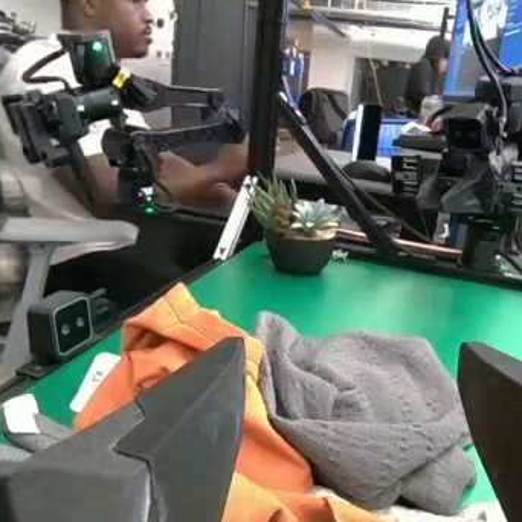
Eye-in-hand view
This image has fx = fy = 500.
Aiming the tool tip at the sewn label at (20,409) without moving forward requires 24 centimeters left and 18 centimeters down.
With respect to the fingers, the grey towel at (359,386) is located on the right.
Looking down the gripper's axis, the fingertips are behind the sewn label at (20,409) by 23 centimeters.
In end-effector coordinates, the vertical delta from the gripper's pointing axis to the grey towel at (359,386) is 13 centimeters down.
